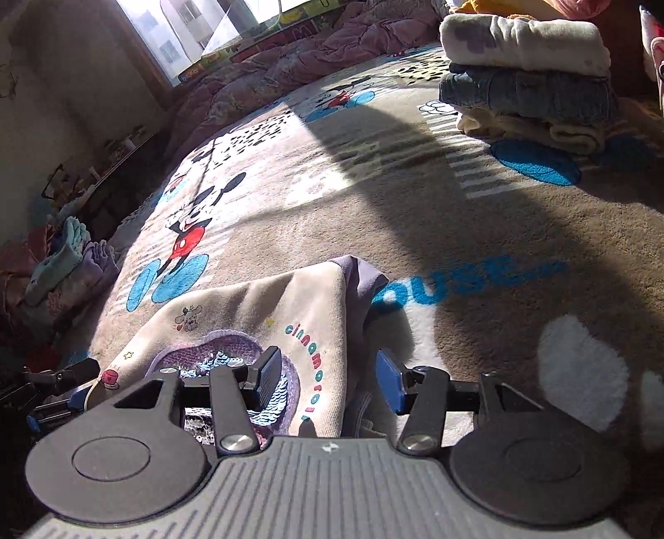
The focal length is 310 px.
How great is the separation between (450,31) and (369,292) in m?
0.33

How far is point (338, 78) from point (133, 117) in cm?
152.2

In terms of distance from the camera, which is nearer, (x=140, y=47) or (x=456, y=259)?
(x=456, y=259)

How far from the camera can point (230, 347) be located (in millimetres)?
198

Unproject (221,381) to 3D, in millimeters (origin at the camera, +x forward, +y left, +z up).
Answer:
(84, 32, -30)

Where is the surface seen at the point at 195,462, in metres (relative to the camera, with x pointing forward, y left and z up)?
(0.048, 0.025, -0.035)

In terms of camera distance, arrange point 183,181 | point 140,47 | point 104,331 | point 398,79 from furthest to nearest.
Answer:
point 140,47, point 183,181, point 398,79, point 104,331

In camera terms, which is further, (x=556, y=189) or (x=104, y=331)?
(x=104, y=331)

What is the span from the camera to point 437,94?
19.27 inches

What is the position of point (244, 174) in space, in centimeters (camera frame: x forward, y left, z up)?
(58.2, 17.0, 21.2)

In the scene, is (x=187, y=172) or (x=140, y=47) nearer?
(x=187, y=172)

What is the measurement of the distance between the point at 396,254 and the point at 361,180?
0.15 m

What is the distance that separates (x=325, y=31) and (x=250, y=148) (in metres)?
1.08

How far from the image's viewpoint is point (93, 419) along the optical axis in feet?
0.17

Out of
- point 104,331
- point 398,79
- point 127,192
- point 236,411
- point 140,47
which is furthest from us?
point 127,192

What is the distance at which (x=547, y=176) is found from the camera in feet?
0.78

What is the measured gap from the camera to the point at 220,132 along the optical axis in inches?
48.23

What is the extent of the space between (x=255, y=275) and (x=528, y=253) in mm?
268

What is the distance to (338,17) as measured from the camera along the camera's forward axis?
1199mm

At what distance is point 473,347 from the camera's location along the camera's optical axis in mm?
180

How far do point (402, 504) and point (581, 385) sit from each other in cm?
16.4

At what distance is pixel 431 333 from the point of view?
20.1 cm

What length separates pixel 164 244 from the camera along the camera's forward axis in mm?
551
